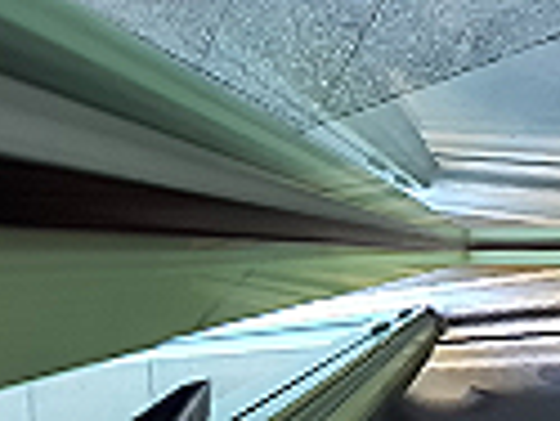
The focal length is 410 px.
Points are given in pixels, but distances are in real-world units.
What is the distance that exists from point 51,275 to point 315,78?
114.8 centimetres

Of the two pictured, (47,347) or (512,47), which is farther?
(512,47)

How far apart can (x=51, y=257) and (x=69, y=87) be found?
0.066m

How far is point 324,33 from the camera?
1.157m

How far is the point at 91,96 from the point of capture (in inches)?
6.38

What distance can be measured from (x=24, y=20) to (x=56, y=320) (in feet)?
0.337

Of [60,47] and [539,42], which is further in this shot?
[539,42]

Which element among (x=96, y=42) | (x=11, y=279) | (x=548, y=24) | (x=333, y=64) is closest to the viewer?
(x=11, y=279)

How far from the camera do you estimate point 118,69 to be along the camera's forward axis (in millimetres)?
166

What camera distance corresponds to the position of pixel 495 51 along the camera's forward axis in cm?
94.1

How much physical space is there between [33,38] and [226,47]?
130.2 centimetres

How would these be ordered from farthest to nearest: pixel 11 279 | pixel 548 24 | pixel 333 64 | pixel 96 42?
pixel 333 64 > pixel 548 24 > pixel 96 42 > pixel 11 279

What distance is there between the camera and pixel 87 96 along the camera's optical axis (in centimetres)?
16.1

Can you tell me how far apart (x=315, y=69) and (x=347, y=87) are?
0.111 m

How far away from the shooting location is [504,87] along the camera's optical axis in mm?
945

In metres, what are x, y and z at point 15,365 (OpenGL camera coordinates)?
(-0.086, -0.051, -0.132)

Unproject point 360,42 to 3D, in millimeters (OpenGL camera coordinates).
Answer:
(221, 461, -1107)

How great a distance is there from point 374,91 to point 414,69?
118 millimetres

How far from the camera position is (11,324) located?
5.15 inches

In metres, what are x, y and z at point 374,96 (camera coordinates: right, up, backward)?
(0.260, 0.317, -1.119)

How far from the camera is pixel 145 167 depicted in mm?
163

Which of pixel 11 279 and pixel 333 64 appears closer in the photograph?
pixel 11 279

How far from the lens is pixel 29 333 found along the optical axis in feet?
0.448
